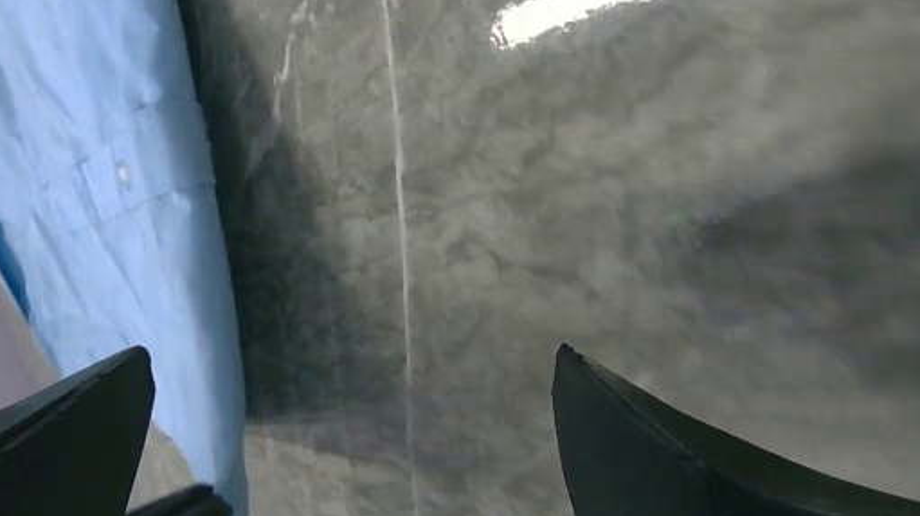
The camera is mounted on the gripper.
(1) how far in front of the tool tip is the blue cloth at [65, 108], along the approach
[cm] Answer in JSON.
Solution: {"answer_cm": 18.0}
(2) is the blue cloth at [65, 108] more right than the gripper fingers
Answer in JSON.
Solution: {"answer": false}
